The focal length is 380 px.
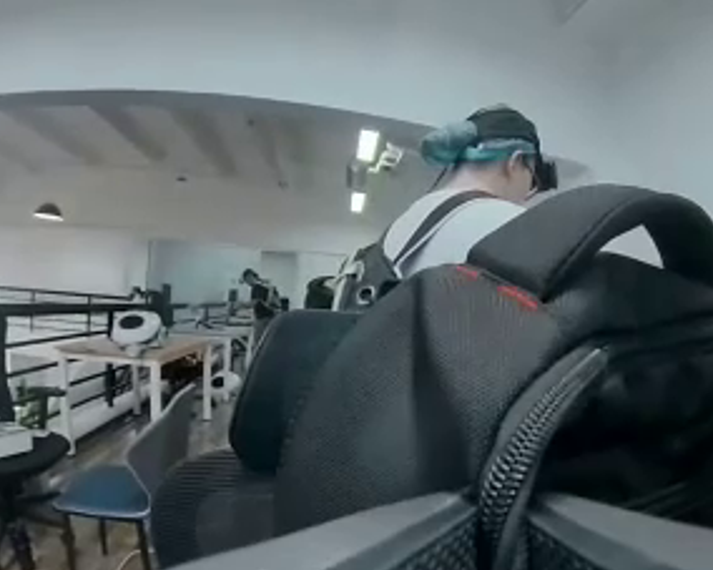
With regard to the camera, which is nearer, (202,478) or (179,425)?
(202,478)

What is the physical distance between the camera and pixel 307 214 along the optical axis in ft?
17.198

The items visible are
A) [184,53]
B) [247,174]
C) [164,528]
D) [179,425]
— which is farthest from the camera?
[247,174]

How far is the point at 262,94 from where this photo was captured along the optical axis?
6.355 feet

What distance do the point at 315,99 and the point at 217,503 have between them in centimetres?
198.3

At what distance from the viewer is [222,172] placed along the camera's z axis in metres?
5.223

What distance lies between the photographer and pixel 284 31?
1.952m

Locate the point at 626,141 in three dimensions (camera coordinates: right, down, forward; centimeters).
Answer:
(157.3, -92.1, 183.5)

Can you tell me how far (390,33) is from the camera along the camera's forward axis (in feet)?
6.482

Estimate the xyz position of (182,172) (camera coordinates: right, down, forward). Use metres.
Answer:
(-2.425, -1.515, 5.241)

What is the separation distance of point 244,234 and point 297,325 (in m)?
5.058

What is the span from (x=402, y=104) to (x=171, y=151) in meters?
4.361

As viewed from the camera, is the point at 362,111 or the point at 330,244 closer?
the point at 362,111

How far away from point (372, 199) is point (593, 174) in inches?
138.39

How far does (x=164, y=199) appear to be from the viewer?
17.044 feet

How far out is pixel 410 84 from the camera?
1974 mm

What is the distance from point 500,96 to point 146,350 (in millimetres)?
2880

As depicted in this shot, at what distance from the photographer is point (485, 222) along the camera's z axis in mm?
542

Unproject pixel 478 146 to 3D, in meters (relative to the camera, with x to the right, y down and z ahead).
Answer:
(0.225, -0.275, 0.694)

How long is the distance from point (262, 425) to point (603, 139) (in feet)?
8.432

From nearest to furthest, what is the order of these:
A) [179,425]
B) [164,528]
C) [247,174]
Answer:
1. [164,528]
2. [179,425]
3. [247,174]

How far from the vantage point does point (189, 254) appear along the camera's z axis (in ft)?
17.074

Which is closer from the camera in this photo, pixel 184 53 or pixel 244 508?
pixel 244 508
